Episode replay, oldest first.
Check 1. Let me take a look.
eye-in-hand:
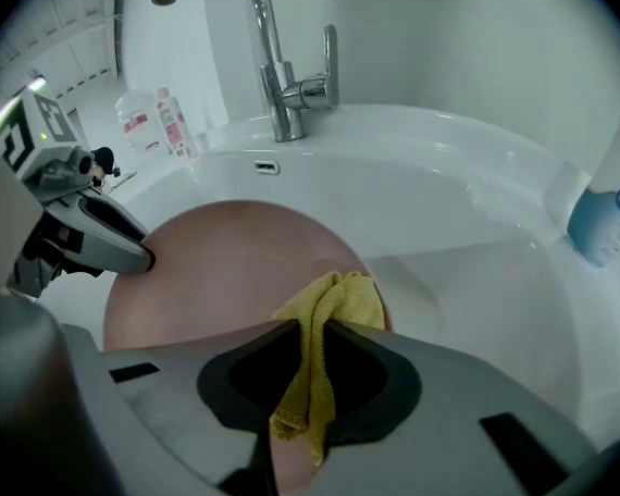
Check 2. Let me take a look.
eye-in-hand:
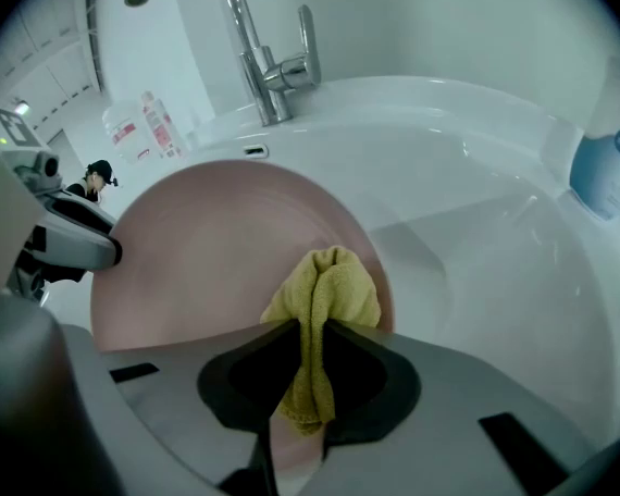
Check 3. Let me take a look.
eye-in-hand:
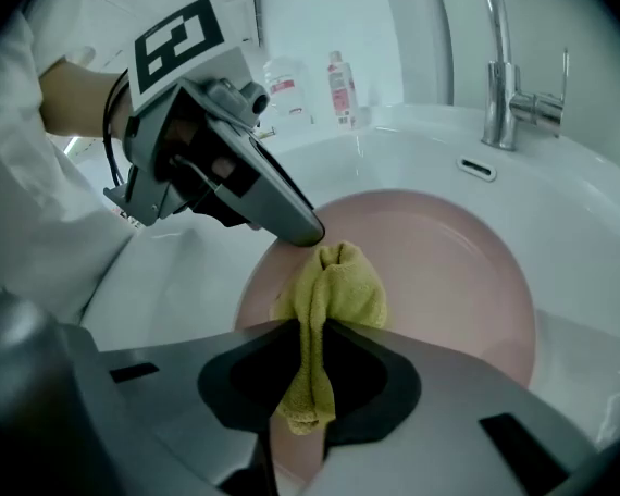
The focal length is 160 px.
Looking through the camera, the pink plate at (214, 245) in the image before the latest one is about 5 inches away.
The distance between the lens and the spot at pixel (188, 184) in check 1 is 13 inches.
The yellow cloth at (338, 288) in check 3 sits 4 inches from the camera.
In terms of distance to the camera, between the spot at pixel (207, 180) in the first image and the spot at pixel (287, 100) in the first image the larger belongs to the spot at pixel (207, 180) in the first image.
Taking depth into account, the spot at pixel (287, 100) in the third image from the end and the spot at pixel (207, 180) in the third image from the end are 10 inches apart.
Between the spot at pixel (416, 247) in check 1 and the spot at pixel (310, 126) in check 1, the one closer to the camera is the spot at pixel (416, 247) in check 1.
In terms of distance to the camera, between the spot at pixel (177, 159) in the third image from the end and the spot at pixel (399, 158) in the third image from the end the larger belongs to the spot at pixel (177, 159) in the third image from the end.
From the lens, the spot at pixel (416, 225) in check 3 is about 5 inches away.
